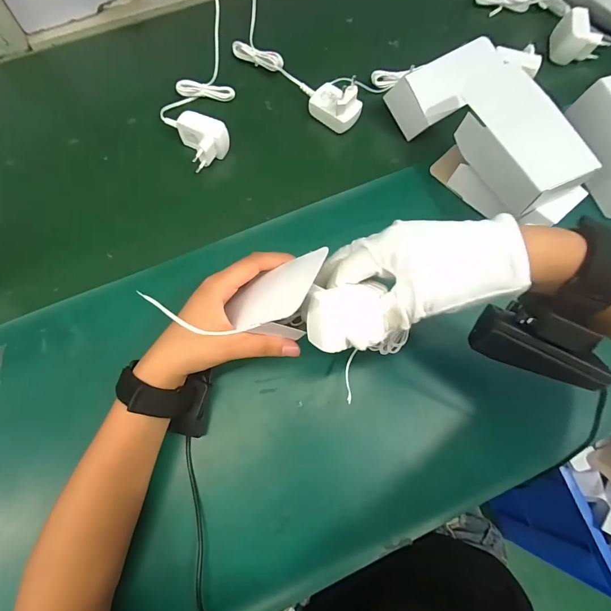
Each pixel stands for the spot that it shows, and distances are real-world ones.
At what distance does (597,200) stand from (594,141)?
6.8 centimetres

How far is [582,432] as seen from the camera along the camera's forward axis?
405 millimetres

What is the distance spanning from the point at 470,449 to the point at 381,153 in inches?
13.92

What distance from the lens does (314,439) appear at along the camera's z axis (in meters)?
0.342

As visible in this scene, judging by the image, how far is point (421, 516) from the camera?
32.4cm

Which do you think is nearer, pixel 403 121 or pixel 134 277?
pixel 134 277

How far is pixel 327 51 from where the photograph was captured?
0.542 metres

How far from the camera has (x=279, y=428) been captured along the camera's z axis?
13.42 inches

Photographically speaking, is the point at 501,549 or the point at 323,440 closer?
the point at 323,440

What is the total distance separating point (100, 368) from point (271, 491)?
21.4cm

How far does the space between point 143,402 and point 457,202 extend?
1.317 ft

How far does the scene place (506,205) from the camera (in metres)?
0.380

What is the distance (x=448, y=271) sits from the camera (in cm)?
21.2

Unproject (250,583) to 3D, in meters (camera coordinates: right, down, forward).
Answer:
(-0.049, 0.239, 0.297)

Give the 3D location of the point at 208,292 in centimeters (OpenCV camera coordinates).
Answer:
(-8.0, -1.0, 27.3)

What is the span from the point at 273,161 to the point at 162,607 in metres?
0.491

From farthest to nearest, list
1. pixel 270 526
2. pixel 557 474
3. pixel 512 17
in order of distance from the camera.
pixel 557 474 > pixel 512 17 > pixel 270 526

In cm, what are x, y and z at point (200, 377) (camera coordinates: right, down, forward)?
(-9.7, 6.6, 31.0)

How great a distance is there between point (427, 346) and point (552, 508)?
2.157 ft

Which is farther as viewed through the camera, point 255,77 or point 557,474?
point 557,474

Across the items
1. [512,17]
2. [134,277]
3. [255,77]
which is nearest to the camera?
[134,277]

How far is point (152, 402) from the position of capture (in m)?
0.260

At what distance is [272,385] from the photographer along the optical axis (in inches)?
13.70
